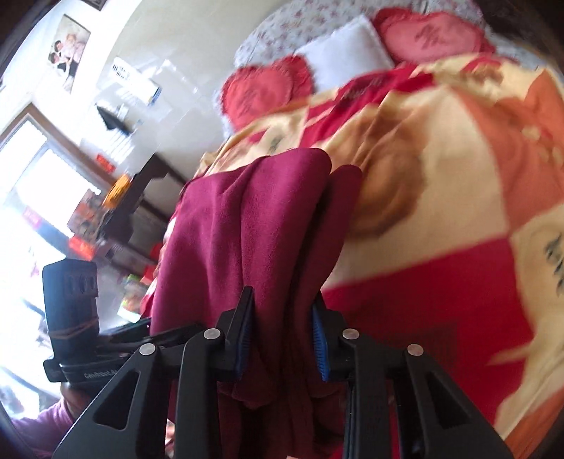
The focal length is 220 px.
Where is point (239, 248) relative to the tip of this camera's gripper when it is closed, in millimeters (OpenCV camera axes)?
(-28, -30, 5)

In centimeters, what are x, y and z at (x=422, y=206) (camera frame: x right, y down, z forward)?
(12.8, -2.8, 16.9)

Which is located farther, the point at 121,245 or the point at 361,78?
the point at 121,245

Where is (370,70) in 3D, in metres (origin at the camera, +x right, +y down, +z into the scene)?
(0.268, -0.508, 0.479)

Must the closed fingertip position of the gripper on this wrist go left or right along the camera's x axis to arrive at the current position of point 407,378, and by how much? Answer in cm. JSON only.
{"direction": "right", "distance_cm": 4.0}

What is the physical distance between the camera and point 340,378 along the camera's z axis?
6.2cm

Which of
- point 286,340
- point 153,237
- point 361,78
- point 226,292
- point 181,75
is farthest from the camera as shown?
point 153,237

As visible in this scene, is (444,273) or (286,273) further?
(444,273)

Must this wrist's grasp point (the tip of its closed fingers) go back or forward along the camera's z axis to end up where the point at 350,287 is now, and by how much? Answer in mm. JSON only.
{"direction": "forward", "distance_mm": 71}

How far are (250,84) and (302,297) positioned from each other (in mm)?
846

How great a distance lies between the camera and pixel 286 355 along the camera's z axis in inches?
3.93

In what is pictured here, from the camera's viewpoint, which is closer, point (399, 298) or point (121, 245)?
point (399, 298)

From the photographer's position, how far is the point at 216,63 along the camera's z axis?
923 mm

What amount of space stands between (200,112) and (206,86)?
0.732 feet

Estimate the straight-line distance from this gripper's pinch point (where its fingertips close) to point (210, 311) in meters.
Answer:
0.058

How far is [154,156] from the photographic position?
156.3cm

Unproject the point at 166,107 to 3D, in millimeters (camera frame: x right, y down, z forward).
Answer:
(-842, -942, 1204)

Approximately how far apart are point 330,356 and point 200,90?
153.3cm

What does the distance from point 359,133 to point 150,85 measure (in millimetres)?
1592

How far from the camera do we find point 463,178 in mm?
150

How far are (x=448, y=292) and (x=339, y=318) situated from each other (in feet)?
0.394

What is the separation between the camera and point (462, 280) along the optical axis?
0.129 meters

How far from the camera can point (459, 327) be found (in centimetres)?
11.6

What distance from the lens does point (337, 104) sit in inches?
13.26

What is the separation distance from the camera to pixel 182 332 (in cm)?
14.5

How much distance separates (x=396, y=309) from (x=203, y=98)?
59.65 inches

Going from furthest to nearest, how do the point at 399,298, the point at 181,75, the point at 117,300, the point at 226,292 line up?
the point at 117,300, the point at 181,75, the point at 399,298, the point at 226,292
